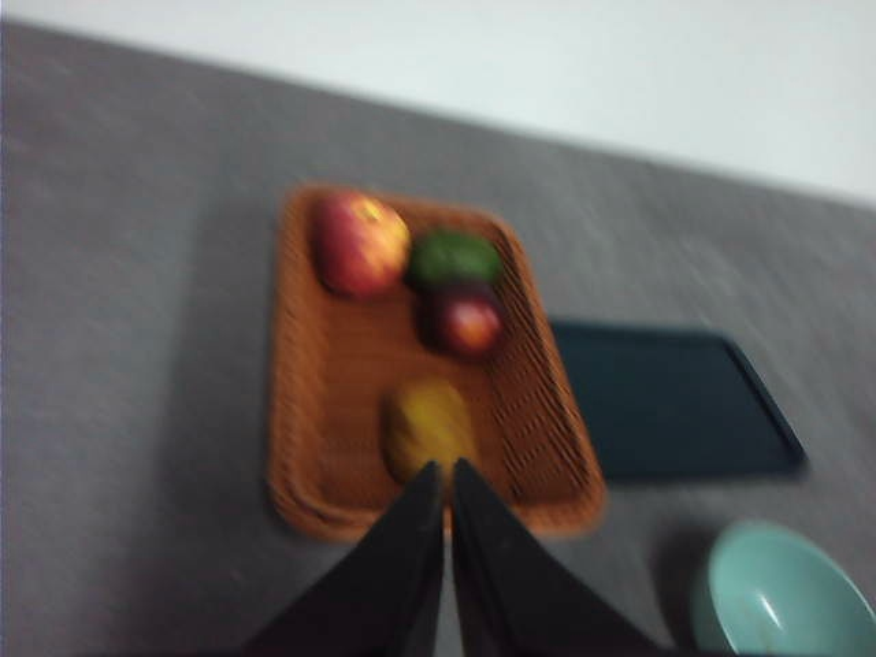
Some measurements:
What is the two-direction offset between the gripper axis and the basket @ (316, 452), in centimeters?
left 8.2 / down 13.5

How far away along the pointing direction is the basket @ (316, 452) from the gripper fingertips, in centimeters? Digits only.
22.9

